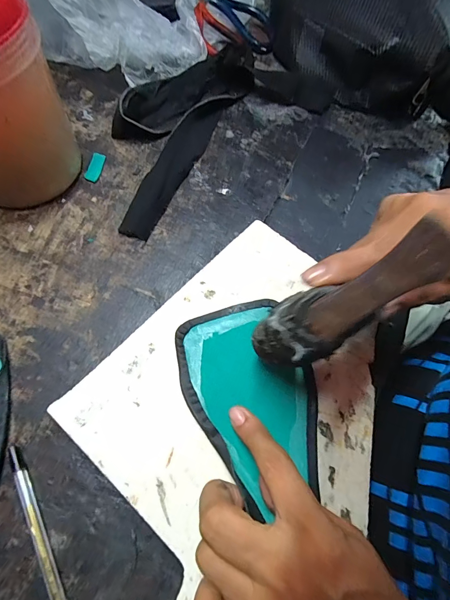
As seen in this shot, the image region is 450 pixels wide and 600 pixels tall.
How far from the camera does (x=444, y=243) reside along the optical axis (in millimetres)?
122

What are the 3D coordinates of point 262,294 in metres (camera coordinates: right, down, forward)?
(0.031, -0.004, 0.259)

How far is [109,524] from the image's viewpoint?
0.682 feet

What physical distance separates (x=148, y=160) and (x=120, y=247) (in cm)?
10.9

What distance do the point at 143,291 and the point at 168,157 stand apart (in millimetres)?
158

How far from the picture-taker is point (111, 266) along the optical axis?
0.287 metres

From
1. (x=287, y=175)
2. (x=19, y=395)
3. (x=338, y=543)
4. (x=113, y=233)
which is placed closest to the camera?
(x=338, y=543)

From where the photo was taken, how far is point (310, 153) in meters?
0.354

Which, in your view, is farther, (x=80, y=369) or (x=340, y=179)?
(x=340, y=179)

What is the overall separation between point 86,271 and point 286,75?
0.324m

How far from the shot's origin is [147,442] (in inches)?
8.24

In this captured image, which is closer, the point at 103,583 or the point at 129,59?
the point at 103,583

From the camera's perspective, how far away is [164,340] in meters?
0.235

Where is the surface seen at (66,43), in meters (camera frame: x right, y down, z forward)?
(-0.178, -0.286, 0.360)

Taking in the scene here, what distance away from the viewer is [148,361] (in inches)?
9.07

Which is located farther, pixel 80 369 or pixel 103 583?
pixel 80 369

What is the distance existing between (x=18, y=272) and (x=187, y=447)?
20.8 cm

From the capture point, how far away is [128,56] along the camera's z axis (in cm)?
34.9

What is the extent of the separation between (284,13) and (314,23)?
49mm

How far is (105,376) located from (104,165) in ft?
0.736

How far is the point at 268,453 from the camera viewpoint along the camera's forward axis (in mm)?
184

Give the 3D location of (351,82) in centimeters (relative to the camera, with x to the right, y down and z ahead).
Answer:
(14.5, -25.0, 37.1)

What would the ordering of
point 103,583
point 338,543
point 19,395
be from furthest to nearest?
point 19,395 > point 103,583 > point 338,543
